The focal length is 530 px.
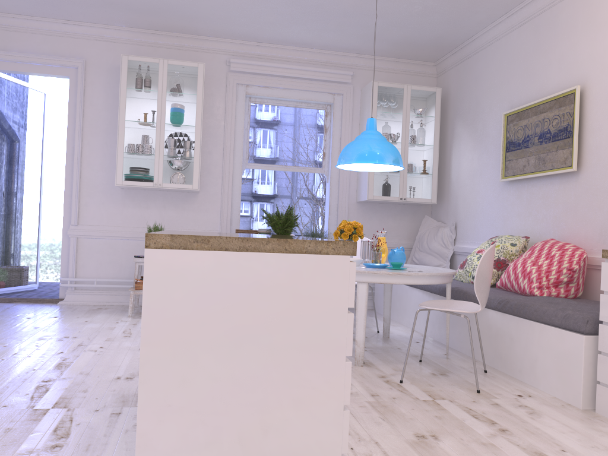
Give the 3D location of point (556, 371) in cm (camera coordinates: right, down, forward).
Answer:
(141, 81, 296)

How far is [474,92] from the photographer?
544cm

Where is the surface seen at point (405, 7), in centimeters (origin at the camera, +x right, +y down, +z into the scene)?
(92, -200, 476)

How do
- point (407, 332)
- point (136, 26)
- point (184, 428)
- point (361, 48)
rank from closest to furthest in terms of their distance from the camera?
1. point (184, 428)
2. point (407, 332)
3. point (136, 26)
4. point (361, 48)

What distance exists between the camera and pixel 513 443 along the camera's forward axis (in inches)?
88.7

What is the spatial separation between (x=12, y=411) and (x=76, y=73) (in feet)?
13.7

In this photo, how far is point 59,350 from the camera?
3.51 meters

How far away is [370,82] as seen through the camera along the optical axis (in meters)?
5.80

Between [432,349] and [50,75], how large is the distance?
15.4 feet

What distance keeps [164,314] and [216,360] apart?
212 mm

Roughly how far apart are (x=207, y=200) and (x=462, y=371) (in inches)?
134

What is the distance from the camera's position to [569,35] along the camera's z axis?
4.07m

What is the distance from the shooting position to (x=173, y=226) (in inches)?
225

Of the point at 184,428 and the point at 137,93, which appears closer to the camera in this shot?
the point at 184,428

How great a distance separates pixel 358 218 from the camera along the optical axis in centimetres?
614

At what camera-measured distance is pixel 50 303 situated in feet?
17.9

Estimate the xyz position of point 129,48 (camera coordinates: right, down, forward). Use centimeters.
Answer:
(-187, -191, 562)

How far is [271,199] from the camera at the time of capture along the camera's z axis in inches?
366

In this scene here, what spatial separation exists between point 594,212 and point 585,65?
110 cm

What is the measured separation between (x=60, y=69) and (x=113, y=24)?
728 millimetres

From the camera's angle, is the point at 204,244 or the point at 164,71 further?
the point at 164,71

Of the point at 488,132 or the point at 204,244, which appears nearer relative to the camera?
the point at 204,244

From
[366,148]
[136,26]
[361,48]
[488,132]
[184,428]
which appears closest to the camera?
[184,428]
